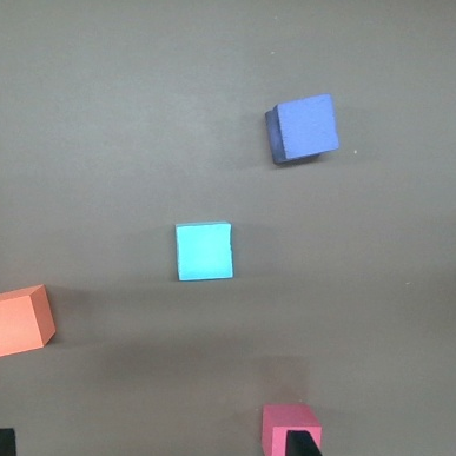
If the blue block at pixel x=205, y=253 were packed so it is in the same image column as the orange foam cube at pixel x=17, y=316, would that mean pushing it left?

yes

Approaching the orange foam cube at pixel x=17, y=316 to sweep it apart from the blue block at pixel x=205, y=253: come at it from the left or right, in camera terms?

right

